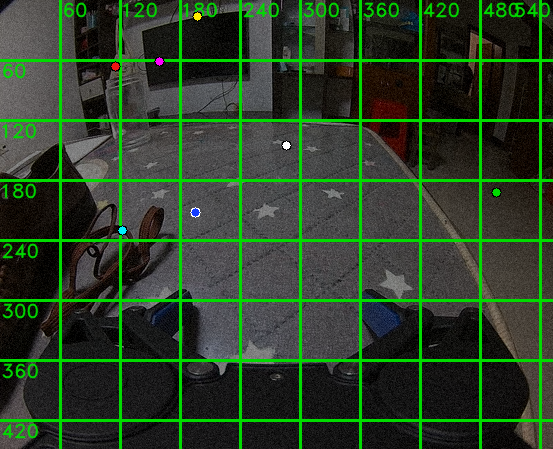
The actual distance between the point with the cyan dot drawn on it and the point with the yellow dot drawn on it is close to 2425 millimeters.
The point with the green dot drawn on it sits 1764 millimeters from the camera.
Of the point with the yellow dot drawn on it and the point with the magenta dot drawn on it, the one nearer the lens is the point with the yellow dot drawn on it.
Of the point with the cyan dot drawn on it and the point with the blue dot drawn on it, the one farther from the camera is the point with the blue dot drawn on it.
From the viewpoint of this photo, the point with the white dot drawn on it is 375 millimeters away.
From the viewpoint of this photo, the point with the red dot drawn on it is 1734 millimeters away.
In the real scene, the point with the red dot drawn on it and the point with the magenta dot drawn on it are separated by 467 millimeters, point to point.
